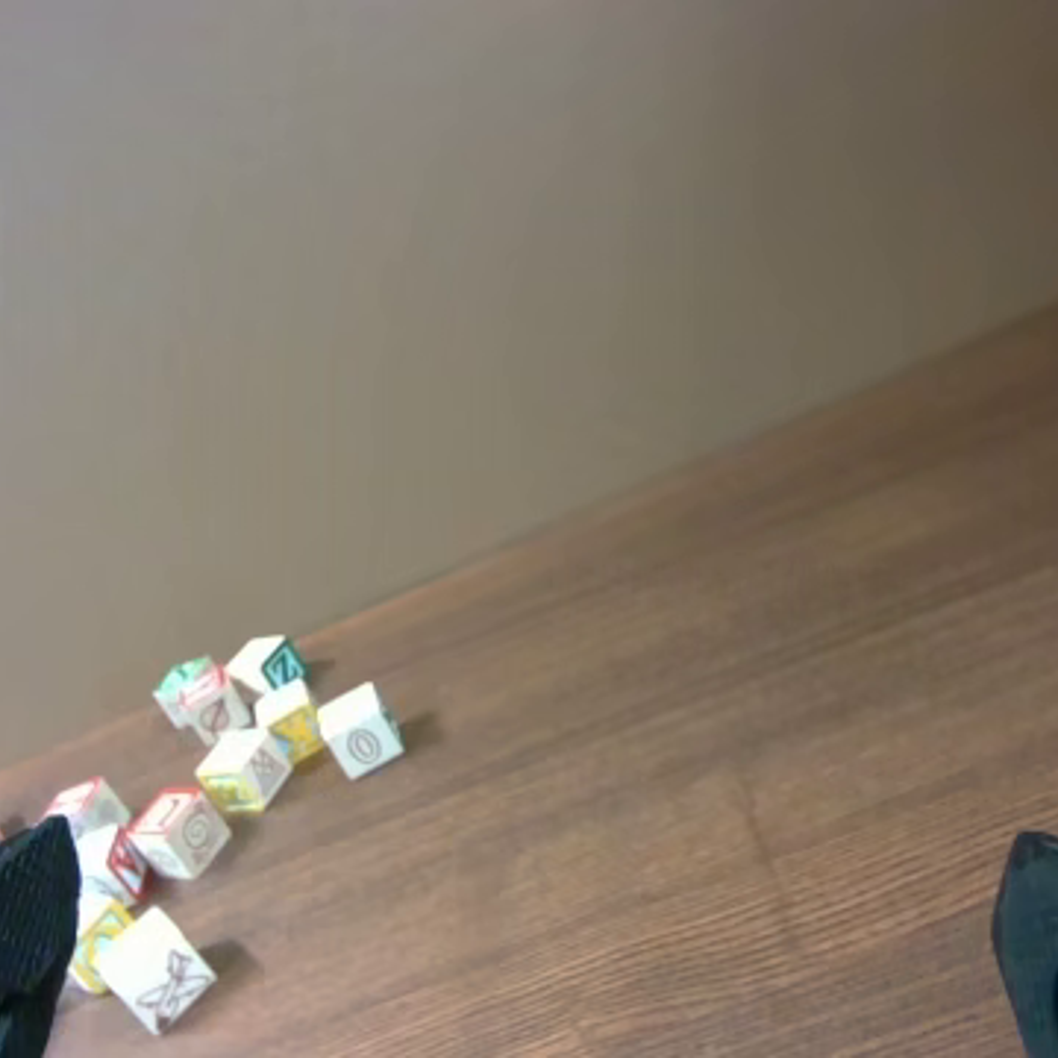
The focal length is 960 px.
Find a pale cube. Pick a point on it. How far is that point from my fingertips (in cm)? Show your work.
Where the fingertips would meet: at (535, 876), depth ≈ 9.5 cm
Pale cube: at (242, 774), depth ≈ 47.2 cm
Ahead = object depth − fingertip depth = 47.2 − 9.5 = 37.7 cm
Right of the fingertips ≈ -14.6 cm
Down from the fingertips ≈ 8.8 cm
Straight-line distance = √(ahead² + right² + down²) = √(37.7² + (-14.6)² + 8.8²) = 41.4 cm
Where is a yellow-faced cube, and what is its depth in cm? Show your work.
Position in the image: (289, 706)
Opposite edges: (274, 689), (307, 754)
Span in pixels = √((307 − 274)² + (754 − 689)²) = 73 px
Actual span ≈ 3.9 cm
Distance = focal length × actual span / span in pixels = 960 × 3.9 / 73 = 51.3 cm
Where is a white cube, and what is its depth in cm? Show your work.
Position in the image: (151, 968)
Opposite edges: (121, 933), (185, 1006)
Span in pixels = √((185 − 121)² + (1006 − 933)²) = 97 px
Actual span ≈ 3.8 cm
Distance = focal length × actual span / span in pixels = 960 × 3.8 / 97 = 37.6 cm
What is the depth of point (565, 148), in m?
0.553
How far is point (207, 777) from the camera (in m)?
0.478
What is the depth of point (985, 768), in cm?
31.8
